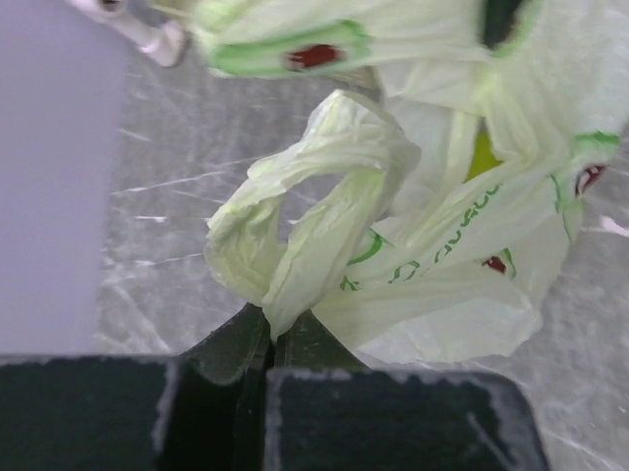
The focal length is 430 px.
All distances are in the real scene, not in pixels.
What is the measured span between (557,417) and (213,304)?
361mm

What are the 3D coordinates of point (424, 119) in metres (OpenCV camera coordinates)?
(0.058, -0.061, 0.226)

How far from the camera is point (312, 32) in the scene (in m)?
0.153

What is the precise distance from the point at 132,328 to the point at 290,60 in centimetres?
47.6

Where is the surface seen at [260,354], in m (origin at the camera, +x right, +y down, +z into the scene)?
(-0.010, 0.023, 0.082)

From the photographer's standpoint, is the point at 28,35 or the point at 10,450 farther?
the point at 28,35

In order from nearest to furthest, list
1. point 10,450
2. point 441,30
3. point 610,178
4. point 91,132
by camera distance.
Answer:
point 10,450, point 441,30, point 610,178, point 91,132

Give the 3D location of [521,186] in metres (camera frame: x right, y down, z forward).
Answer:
(0.113, -0.027, 0.234)

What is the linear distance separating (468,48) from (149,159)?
459 mm

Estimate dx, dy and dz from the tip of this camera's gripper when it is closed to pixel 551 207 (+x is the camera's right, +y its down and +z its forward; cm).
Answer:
(14.5, -3.4, 9.4)

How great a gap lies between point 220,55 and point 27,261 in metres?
0.452

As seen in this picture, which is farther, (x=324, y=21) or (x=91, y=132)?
(x=91, y=132)

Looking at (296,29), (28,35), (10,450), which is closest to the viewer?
(10,450)

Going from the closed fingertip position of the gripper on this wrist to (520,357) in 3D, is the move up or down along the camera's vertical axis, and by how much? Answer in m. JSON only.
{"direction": "down", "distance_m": 0.091}

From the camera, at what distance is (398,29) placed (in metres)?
0.172

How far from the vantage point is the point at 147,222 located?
0.546 meters

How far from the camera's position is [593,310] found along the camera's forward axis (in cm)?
36.9

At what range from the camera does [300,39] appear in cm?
15.2

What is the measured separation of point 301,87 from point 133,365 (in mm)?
495

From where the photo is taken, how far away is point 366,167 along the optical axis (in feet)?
0.343

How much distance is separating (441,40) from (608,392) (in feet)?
1.098

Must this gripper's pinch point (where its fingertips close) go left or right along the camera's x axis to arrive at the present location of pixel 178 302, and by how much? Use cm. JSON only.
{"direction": "left", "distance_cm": 15.6}

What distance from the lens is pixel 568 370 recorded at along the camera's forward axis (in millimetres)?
370

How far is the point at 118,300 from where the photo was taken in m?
0.547

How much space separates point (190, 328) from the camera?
1.656 feet

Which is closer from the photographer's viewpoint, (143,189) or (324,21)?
(324,21)

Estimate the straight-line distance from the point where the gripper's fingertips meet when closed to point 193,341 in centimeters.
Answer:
39.2
